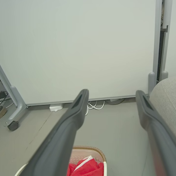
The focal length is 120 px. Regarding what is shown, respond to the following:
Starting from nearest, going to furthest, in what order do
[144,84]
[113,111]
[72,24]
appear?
[72,24], [144,84], [113,111]

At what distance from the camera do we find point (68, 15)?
61.8 cm

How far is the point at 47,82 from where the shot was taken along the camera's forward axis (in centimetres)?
85.8

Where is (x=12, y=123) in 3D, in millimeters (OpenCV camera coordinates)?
(-489, 234, 875)

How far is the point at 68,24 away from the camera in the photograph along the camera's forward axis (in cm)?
64.2

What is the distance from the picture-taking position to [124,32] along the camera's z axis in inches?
23.51

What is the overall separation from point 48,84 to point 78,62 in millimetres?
272

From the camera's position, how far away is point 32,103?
0.990 m

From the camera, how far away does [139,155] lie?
51.4 cm

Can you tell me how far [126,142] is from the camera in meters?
0.588

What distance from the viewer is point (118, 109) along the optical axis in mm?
818

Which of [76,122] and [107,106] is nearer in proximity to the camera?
[76,122]

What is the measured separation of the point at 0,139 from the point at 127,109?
2.736 feet

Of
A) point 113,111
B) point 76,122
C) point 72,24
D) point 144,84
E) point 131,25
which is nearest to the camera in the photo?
point 76,122

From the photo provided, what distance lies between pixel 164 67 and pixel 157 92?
1.163 feet

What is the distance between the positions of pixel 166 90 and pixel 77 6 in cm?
56.2

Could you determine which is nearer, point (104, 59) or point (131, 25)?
point (131, 25)

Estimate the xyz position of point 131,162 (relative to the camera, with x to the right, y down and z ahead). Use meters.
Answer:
(0.188, 0.335, 0.499)

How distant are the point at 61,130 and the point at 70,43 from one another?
0.681 meters

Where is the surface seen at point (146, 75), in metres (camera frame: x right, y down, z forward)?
(0.362, -0.078, 0.692)

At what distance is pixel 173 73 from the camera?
2.113ft

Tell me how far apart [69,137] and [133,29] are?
0.653 metres

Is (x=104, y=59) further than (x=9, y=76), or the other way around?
(x=9, y=76)
